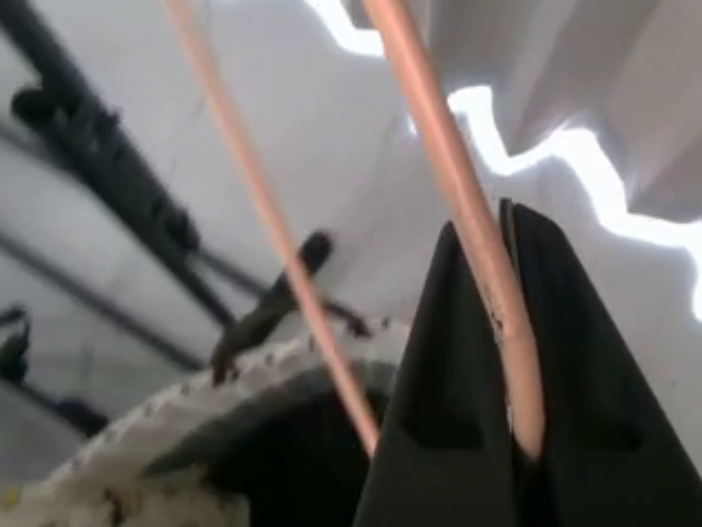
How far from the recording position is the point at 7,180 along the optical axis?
1.209 metres

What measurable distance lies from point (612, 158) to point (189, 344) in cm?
71.0

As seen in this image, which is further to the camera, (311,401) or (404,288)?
(404,288)

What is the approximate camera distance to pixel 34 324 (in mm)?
1149

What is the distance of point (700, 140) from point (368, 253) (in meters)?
0.521

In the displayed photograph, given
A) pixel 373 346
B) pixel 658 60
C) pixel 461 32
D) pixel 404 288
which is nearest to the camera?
pixel 373 346

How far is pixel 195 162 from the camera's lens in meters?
1.201

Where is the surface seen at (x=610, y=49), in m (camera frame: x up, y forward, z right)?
(0.274, 0.879, 0.331)

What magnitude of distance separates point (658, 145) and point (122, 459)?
30.34 inches

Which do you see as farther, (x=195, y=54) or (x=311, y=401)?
(x=195, y=54)

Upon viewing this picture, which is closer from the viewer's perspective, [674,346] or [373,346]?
[373,346]

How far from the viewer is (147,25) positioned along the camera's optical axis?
1264 millimetres

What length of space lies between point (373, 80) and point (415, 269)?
33.5 cm

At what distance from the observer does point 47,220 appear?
3.899 ft

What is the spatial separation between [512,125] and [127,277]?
2.111 feet

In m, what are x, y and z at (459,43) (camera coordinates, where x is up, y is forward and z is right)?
(0.316, 1.008, 0.156)

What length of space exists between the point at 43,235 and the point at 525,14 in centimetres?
80.7

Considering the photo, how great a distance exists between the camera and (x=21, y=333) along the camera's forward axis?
3.731ft

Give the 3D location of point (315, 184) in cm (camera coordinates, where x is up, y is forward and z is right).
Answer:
(12.9, 118.2, -5.5)

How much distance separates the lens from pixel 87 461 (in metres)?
0.668

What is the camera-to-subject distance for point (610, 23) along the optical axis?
2.712 ft

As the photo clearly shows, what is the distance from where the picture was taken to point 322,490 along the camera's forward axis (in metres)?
1.055

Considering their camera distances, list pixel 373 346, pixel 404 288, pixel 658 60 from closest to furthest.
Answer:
pixel 373 346, pixel 658 60, pixel 404 288
